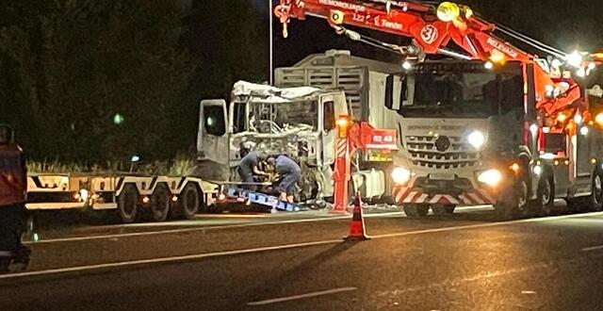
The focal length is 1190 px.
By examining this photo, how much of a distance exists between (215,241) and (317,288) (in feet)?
18.1

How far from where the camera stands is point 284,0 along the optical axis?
1033 inches

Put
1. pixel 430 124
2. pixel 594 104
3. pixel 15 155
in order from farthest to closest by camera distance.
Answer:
pixel 594 104
pixel 430 124
pixel 15 155

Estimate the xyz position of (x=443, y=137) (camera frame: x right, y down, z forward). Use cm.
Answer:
(286, -37, 2394)

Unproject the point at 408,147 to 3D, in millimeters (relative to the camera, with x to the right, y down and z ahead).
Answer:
(2185, -164, 24281)

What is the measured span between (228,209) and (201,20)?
12292 mm

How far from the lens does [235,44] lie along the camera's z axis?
38.0m

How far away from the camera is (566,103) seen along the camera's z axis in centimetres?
2714

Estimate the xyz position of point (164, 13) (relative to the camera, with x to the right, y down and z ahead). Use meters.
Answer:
(-3.48, -3.60, 30.19)

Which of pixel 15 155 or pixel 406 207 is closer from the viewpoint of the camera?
pixel 15 155

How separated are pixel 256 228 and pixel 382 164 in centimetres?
856

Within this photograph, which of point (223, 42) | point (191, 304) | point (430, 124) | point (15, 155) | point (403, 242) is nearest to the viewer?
point (191, 304)

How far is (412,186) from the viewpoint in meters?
24.2

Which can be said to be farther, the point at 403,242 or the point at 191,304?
the point at 403,242

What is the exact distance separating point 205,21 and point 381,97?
10.8 meters

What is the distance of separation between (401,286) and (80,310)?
3726mm

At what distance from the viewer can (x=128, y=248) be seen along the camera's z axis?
1747 centimetres

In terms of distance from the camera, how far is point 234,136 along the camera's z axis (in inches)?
1075

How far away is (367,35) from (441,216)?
21813 mm

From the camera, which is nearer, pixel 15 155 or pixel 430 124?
pixel 15 155

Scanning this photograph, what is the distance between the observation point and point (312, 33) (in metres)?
53.8

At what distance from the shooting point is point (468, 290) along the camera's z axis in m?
13.0

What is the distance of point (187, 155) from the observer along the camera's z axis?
98.4 feet
